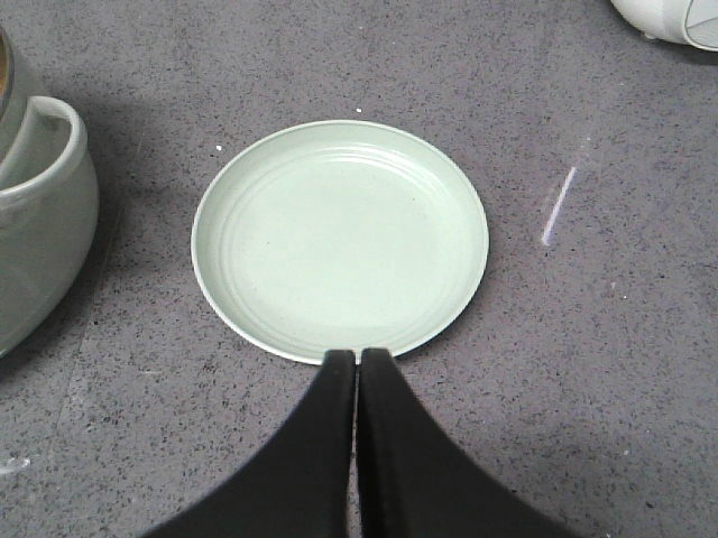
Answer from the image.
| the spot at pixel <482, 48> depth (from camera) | 51.5 centimeters |
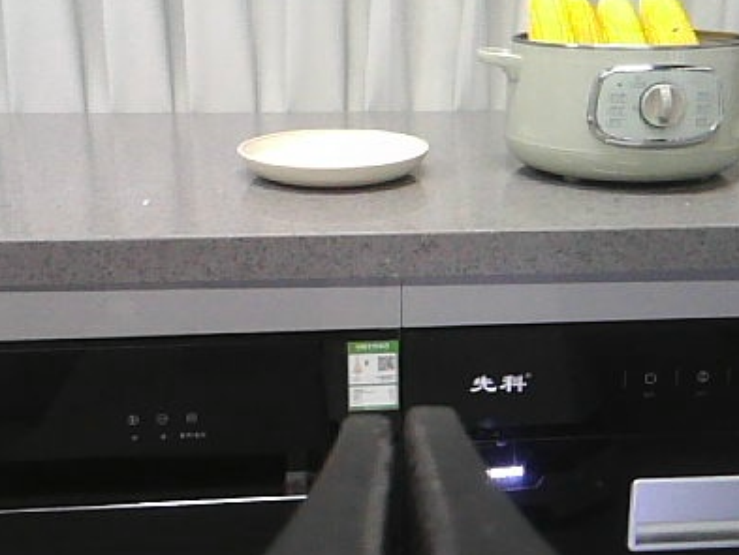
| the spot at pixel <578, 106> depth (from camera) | 84.7 centimeters |
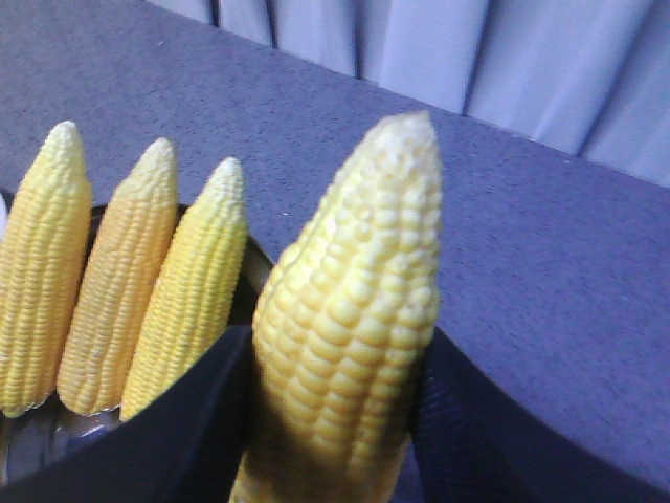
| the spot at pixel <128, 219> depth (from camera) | 29.8 centimeters |
